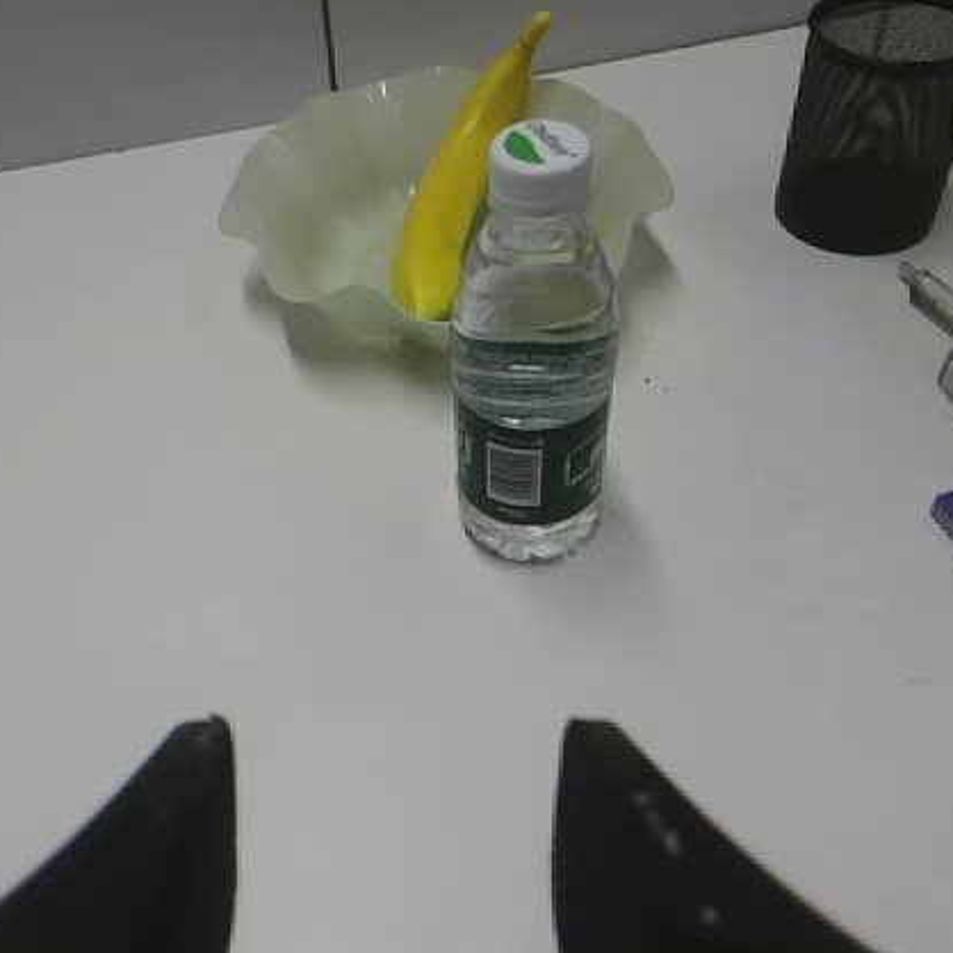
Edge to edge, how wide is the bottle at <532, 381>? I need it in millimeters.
Roughly 56 millimeters.
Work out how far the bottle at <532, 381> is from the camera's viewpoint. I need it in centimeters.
Roughly 38.0 centimeters.
